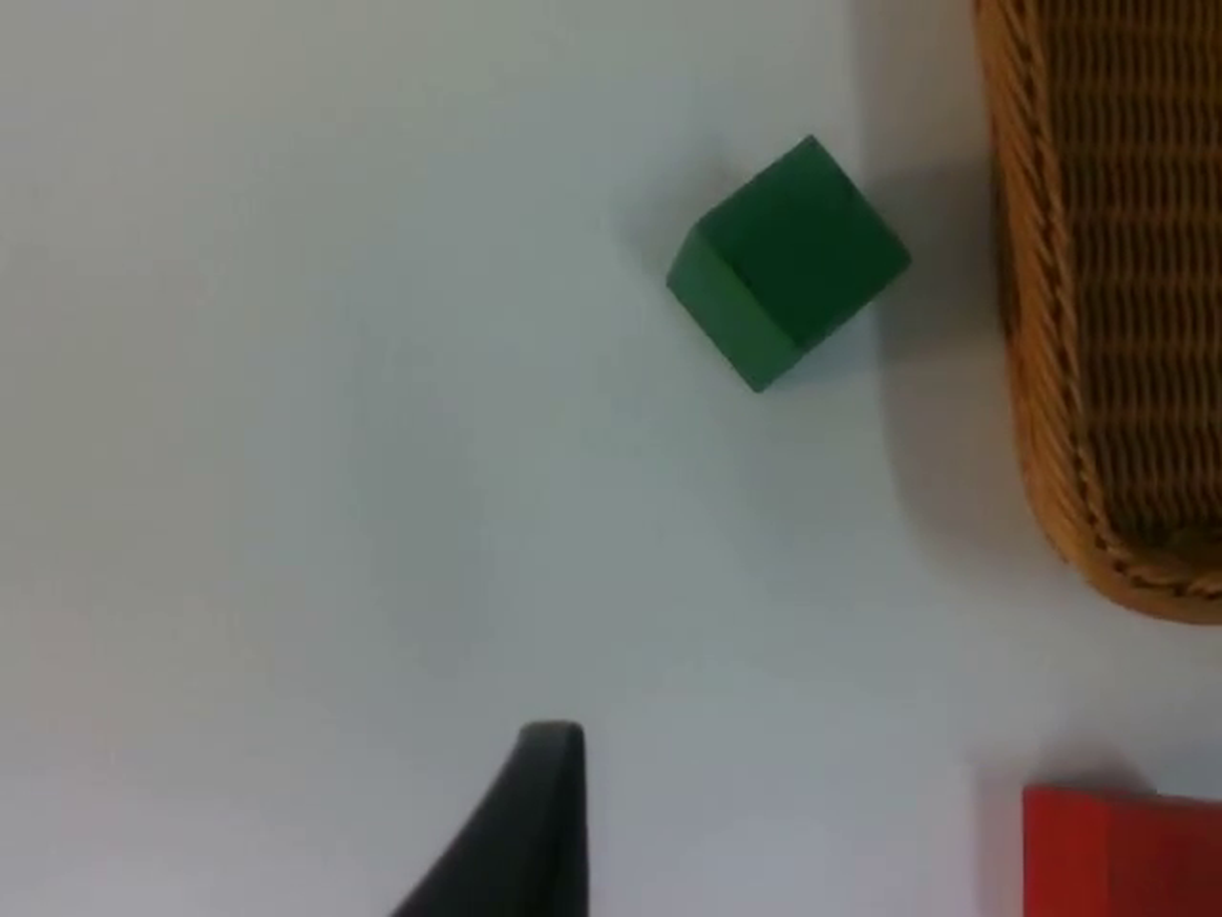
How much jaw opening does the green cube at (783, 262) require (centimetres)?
approximately 6.5 cm

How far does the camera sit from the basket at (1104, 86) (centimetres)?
approximately 42.1 cm

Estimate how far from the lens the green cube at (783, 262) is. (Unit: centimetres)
approximately 34.8 cm

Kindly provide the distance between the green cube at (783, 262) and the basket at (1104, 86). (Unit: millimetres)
approximately 163 mm

